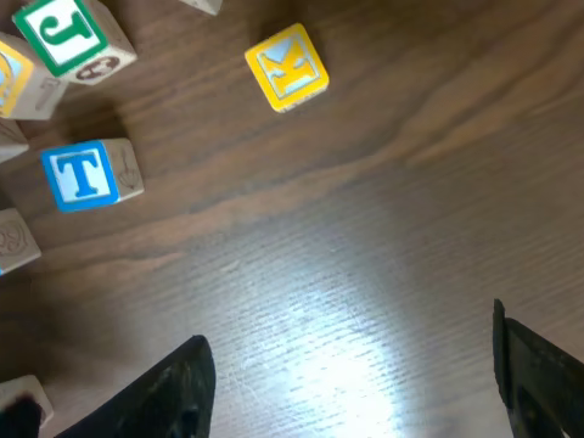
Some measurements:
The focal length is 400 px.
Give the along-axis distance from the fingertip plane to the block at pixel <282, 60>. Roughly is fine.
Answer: 0.12 meters
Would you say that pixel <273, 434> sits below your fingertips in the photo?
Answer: yes
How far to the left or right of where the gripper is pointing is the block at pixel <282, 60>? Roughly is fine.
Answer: 0.03 meters to the left
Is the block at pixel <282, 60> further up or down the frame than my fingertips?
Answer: up
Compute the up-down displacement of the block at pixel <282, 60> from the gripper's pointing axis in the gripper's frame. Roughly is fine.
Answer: 0.06 meters up
